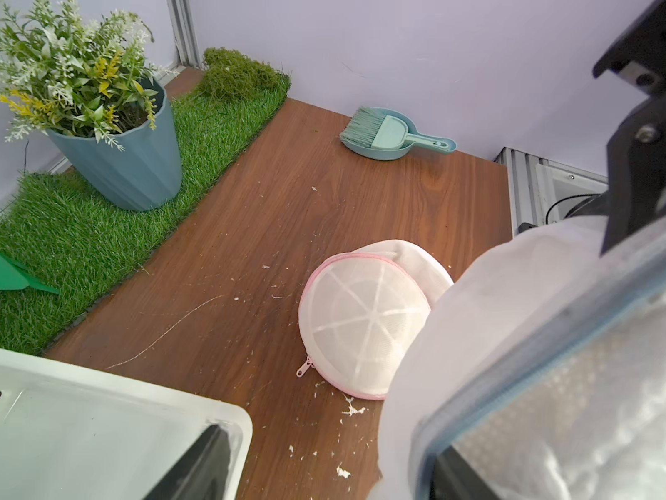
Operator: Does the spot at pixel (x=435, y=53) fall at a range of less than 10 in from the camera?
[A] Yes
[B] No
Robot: [B] No
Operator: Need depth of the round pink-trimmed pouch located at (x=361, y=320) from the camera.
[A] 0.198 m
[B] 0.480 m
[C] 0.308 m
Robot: [C] 0.308 m
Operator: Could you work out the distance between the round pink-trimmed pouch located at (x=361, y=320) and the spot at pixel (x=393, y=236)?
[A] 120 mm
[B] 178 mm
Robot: [B] 178 mm
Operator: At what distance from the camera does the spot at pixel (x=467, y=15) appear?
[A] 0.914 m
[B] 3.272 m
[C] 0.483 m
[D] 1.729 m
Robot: [C] 0.483 m
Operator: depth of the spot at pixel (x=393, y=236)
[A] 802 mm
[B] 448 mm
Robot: [B] 448 mm
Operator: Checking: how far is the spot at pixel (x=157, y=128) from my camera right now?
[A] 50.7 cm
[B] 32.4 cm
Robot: [B] 32.4 cm
